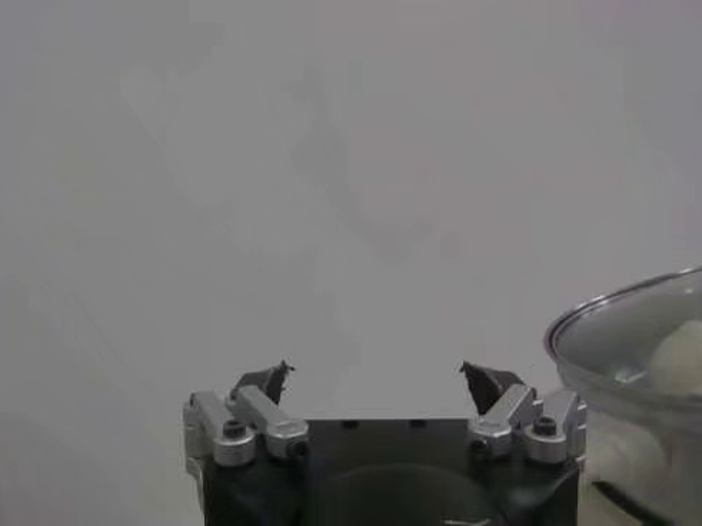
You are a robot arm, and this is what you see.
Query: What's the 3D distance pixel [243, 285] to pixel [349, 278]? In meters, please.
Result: 0.125 m
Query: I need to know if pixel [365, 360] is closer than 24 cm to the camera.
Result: Nope
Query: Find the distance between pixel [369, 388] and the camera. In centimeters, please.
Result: 57.7 cm
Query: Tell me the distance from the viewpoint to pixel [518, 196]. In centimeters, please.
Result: 59.0 cm
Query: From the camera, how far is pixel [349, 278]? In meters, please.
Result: 0.567 m
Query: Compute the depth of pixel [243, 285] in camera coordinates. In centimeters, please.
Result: 55.1 cm
